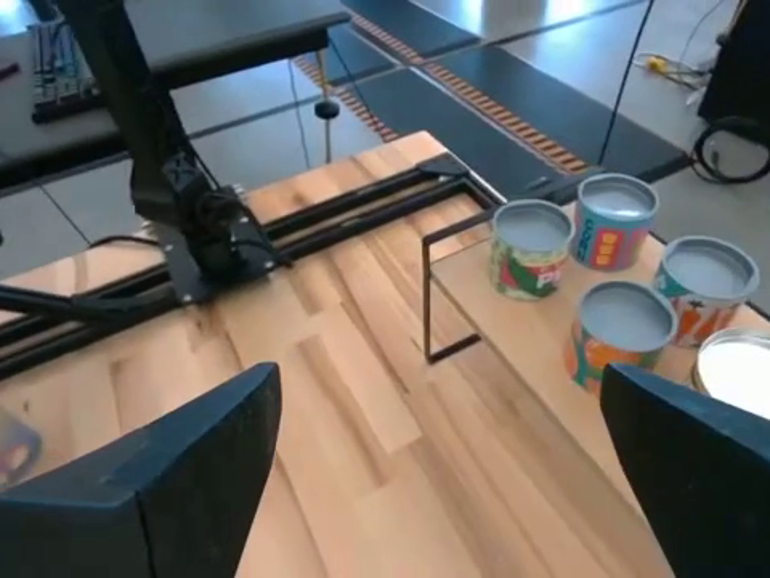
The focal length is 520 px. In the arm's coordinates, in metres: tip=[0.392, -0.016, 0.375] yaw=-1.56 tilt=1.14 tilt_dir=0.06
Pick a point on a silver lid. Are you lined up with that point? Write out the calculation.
Silver lid: pixel (762, 371)
Spot straight below the gripper: below the image
Error right in the image ≈ 0.163 m
Error up in the image ≈ 0.095 m
Image right, in the arm's axes = (cos(yaw), sin(yaw)) = (cos(-1.56), sin(-1.56)) = (0.011, -1.000)
Image up, in the arm's axes = (-sin(yaw), cos(yaw)) = (1.000, 0.011)
Move = error right × image right + error up × image up = 0.163 × (0.011, -1.000) + 0.095 × (1.000, 0.011) = (0.097, -0.162) m
Goal = tip + move = (0.392, -0.016) + (0.097, -0.162) = (0.489, -0.178) m
Distance to move = √(0.097² + (-0.162)²) = 0.189 m
Lined up (within 0.02 m)? 0.189 ≥ 0.02, so no
